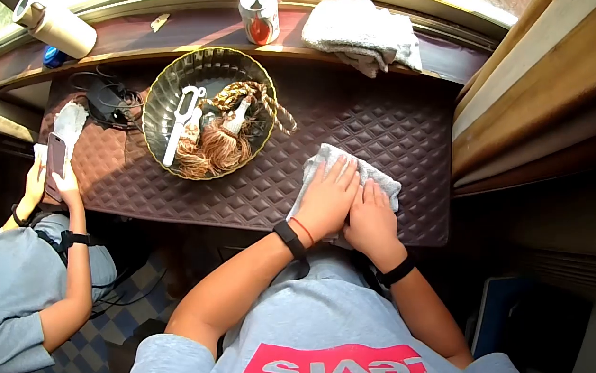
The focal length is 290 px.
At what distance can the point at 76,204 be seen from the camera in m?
0.522

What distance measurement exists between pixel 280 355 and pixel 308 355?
1.22 inches

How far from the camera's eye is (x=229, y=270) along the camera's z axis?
1.307 ft

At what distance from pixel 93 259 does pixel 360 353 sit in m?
0.668

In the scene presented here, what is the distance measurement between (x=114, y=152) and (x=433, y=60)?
0.740 m

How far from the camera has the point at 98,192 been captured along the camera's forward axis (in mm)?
561

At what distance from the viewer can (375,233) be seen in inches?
17.93

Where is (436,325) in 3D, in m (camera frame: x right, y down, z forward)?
(0.214, 0.217, 0.380)

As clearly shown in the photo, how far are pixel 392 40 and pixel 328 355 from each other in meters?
0.500

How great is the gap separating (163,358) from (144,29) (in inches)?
24.58

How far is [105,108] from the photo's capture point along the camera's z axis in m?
0.542

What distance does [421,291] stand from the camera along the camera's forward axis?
40.6 centimetres

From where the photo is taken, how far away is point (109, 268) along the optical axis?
64.6cm

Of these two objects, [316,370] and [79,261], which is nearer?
[316,370]

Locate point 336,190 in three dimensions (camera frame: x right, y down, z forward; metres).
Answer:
(0.067, 0.007, 0.500)

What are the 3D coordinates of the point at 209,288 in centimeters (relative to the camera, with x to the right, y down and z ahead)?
(-12.6, 14.0, 37.7)

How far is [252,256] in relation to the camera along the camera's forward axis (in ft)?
1.371

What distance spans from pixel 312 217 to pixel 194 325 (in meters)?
0.247

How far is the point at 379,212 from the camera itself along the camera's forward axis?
49.0 cm
